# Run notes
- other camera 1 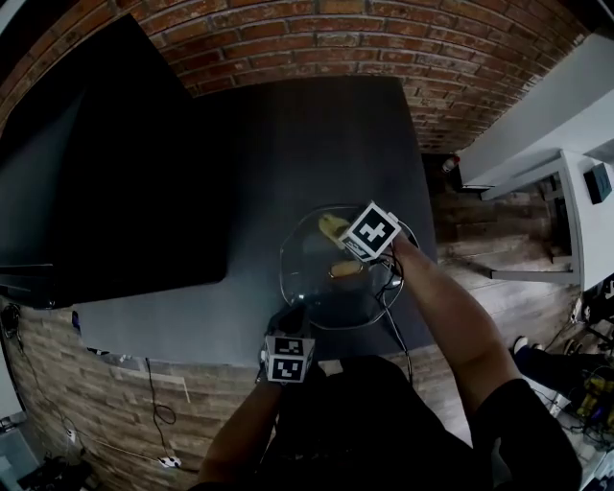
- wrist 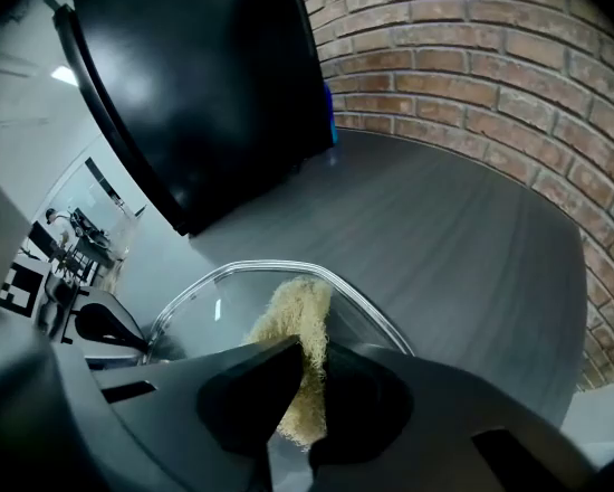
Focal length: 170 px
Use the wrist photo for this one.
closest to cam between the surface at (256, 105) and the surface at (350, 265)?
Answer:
The surface at (350, 265).
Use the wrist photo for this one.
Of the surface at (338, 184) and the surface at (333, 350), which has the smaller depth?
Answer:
The surface at (333, 350).
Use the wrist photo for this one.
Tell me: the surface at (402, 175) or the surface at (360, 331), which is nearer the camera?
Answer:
The surface at (360, 331).
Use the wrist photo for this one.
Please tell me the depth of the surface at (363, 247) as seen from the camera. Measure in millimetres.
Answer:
Around 188mm.
